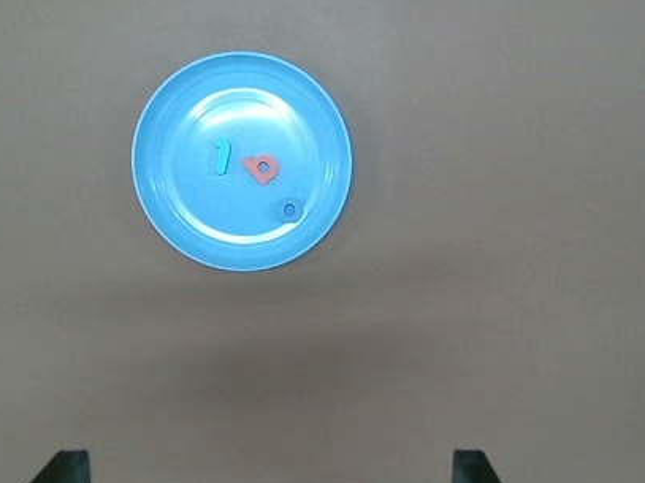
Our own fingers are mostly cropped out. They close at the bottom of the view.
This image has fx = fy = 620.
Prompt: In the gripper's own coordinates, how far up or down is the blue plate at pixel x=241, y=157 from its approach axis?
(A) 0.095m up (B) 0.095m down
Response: A

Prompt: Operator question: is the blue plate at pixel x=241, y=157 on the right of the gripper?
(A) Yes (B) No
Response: B

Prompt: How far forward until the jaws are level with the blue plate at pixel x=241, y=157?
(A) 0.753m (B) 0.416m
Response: B

